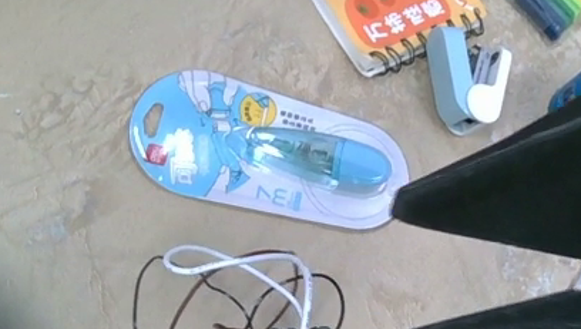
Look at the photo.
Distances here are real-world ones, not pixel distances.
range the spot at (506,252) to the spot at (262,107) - 7.1 in
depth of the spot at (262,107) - 15.1 in
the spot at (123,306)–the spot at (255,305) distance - 2.8 in
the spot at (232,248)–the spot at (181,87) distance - 4.0 in
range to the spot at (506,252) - 15.0 in
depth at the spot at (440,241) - 14.8 in
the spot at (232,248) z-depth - 13.8 in
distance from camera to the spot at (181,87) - 14.8 in
